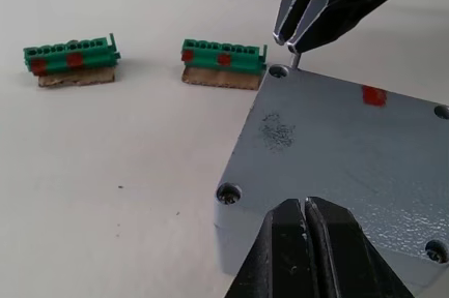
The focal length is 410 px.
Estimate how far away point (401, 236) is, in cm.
12.5
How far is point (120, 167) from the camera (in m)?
0.197
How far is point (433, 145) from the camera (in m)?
0.147
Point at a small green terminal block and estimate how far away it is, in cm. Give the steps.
Location: (87, 54)
Endpoints: (26, 64), (116, 49)
Span in pixels = sqrt((116 - 26)^2 + (64 - 49)^2) = 91 px
Actual span ≈ 4.7 cm
Depth = focal length * actual span / span in pixels = 410 * 4.7 / 91 = 21.2 cm
